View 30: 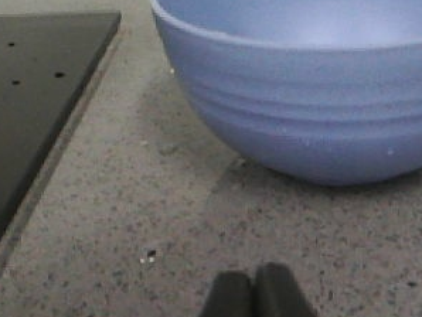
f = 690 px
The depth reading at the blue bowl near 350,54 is 199 millimeters.
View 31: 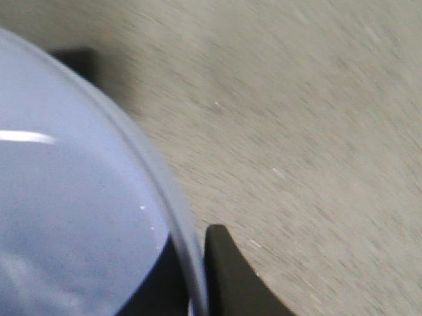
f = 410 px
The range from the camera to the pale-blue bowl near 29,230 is 164 millimeters.
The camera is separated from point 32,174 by 160 millimeters.
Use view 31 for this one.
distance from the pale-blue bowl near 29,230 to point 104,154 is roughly 46 millimeters
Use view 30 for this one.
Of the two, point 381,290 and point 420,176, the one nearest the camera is point 381,290.
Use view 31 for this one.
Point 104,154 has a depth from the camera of 154 millimeters.
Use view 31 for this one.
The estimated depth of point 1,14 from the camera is 345 millimeters.
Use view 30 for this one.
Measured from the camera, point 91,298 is 228 millimeters away.
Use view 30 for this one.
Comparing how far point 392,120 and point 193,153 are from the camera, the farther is point 193,153.
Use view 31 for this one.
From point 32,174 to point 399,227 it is 235 millimeters.
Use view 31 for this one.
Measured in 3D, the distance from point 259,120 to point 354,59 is 83 millimeters.
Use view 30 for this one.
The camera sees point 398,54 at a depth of 198 millimeters.
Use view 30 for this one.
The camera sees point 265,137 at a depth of 234 millimeters.
